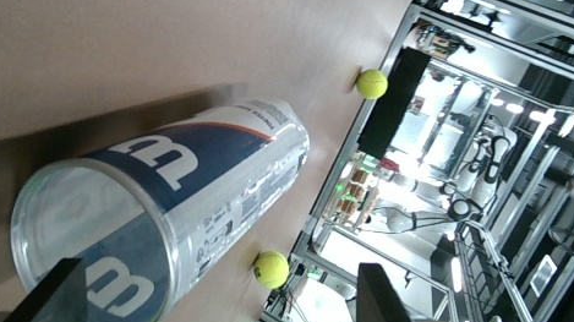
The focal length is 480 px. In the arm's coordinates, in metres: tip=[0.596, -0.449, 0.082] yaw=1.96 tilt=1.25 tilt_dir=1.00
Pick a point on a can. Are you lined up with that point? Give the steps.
Can: at (148, 208)
Where the gripper would land, going straight down: (173, 260)
Gap right in the image: about 0.008 m, after correcting for the viewing angle (in raw pixels, the point is left of the landing spot)
Gap up in the image: about 0.013 m
Image right, in the arm's axes = (cos(yaw), sin(yaw)) = (cos(1.96), sin(1.96)) = (-0.379, 0.925)
Image up, in the arm's axes = (-sin(yaw), cos(yaw)) = (-0.925, -0.379)
Move = gap right * image right + gap up * image up = 0.008 * (-0.379, 0.925) + 0.013 * (-0.925, -0.379) = (-0.015, 0.002) m
New position = tip + move = (0.596, -0.449) + (-0.015, 0.002) = (0.581, -0.447) m
Distance to move = sqrt((-0.015)^2 + 0.002^2) = 0.015 m
Lined up (within 0.02 m)? 0.015 < 0.02, so yes
